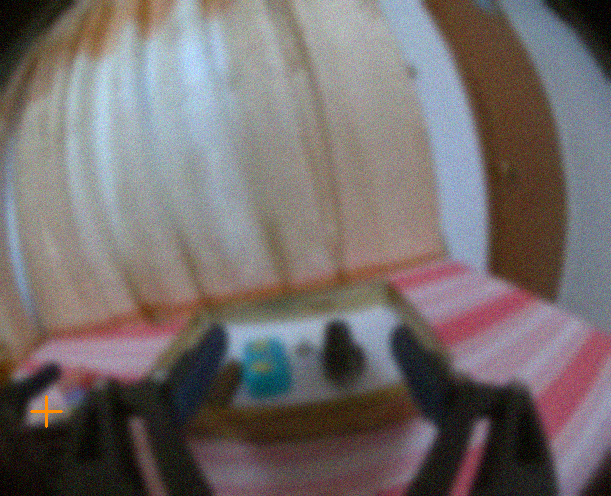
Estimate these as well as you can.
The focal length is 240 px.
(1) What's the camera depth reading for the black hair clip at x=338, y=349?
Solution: approximately 203 mm
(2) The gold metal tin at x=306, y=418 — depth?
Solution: approximately 145 mm
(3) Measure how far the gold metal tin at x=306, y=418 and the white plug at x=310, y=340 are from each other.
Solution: approximately 117 mm
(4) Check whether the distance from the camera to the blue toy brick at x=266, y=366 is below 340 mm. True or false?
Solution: true
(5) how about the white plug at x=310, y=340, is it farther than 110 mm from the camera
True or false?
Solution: true
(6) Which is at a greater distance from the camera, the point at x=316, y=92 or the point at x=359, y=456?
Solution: the point at x=316, y=92
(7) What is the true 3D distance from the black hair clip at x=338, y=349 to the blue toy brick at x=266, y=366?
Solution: approximately 71 mm
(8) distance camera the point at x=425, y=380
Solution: approximately 71 mm
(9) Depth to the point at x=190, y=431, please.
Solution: approximately 158 mm
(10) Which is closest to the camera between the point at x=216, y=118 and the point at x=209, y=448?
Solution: the point at x=209, y=448
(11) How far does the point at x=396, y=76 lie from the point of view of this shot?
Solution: approximately 318 mm
